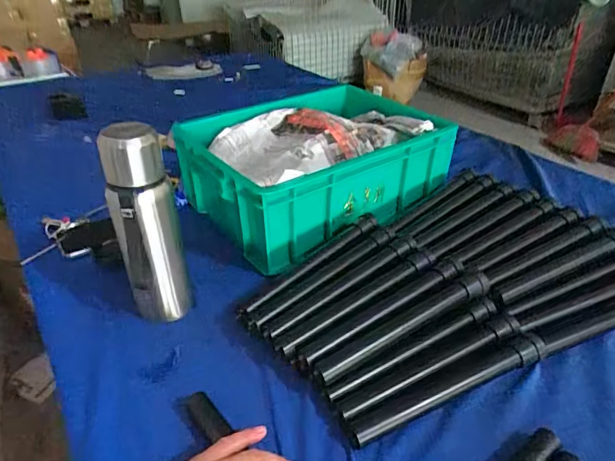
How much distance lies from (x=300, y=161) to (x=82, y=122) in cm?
66.0

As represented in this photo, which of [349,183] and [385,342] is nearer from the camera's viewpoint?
[385,342]

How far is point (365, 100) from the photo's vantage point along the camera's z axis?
930 millimetres

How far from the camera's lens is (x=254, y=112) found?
0.80 metres

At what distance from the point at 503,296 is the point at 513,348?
0.236 feet

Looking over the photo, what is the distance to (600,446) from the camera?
416mm

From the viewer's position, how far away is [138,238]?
19.31 inches

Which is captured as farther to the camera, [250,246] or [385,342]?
[250,246]

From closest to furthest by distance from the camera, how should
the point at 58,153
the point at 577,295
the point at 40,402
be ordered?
the point at 577,295 → the point at 58,153 → the point at 40,402

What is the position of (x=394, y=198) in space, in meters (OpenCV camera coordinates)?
(0.146, -0.054, 0.739)

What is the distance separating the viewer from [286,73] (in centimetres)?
137.2

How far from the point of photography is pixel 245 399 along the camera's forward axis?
1.551 ft

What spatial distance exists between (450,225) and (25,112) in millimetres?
1075

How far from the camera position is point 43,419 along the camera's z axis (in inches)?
49.33

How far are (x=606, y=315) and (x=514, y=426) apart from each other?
0.22 meters

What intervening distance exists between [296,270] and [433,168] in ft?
1.10

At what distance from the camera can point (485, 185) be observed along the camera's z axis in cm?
74.5

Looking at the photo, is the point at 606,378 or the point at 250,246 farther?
the point at 250,246

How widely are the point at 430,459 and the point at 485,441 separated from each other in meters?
0.06

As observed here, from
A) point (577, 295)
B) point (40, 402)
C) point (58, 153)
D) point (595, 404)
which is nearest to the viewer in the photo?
point (595, 404)

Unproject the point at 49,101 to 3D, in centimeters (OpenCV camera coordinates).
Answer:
(-64.9, -32.6, 111.1)

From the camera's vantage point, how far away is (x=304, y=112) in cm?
79.4

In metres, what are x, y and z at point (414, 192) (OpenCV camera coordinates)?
(0.187, -0.067, 0.774)
